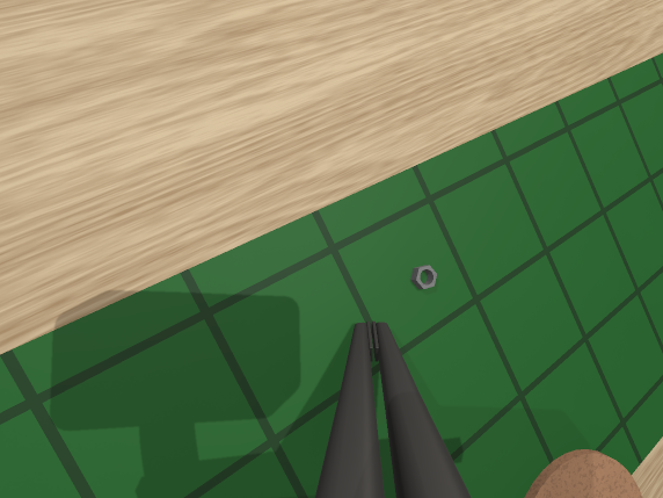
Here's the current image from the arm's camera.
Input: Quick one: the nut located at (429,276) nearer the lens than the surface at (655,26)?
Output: Yes.
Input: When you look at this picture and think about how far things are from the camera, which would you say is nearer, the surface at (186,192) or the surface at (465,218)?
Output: surface at (186,192)
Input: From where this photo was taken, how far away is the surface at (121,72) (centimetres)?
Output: 11.4
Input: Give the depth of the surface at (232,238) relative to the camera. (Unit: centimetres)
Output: 12.0
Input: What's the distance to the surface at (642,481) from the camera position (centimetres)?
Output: 17.0
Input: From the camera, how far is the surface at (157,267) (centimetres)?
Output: 11.3
